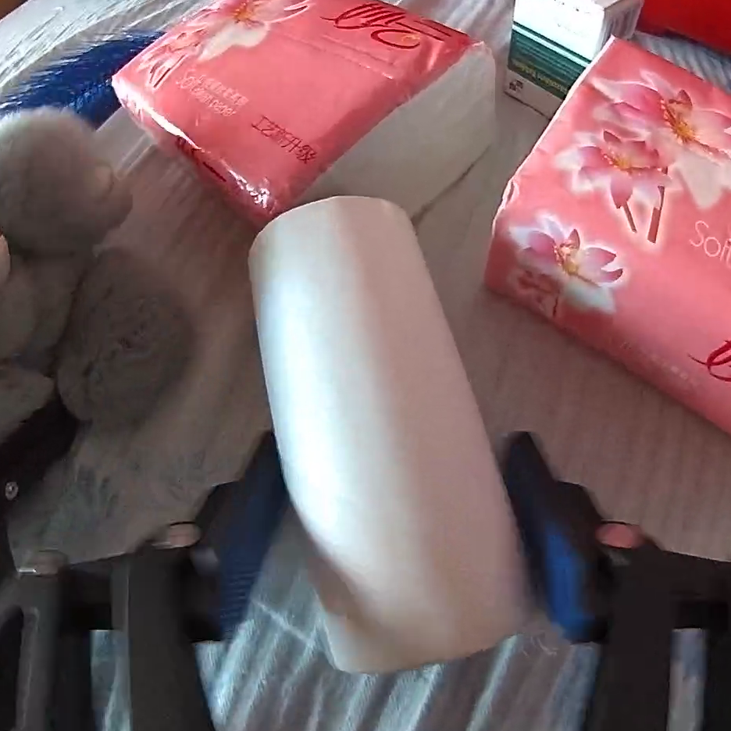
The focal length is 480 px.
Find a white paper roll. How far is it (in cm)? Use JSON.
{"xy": [376, 408], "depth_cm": 8.8}
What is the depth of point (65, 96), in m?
0.18
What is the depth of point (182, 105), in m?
0.12
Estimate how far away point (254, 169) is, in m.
0.11
